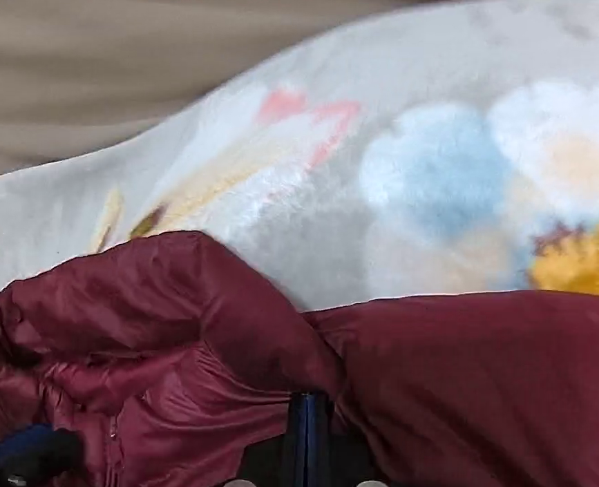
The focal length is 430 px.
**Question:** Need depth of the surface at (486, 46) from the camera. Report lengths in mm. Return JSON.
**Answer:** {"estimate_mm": 197}

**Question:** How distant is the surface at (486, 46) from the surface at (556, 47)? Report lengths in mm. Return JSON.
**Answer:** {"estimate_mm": 39}

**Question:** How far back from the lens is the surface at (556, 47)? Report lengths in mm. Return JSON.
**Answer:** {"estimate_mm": 177}

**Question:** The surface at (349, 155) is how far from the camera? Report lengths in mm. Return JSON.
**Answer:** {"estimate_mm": 185}

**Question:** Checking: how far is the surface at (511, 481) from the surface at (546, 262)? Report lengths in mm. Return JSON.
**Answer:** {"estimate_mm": 73}

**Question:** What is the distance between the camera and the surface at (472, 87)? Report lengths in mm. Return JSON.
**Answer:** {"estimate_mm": 181}

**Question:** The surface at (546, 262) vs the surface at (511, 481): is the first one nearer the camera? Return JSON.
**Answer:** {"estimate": false}

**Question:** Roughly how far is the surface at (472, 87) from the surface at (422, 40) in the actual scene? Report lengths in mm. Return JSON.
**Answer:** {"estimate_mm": 60}

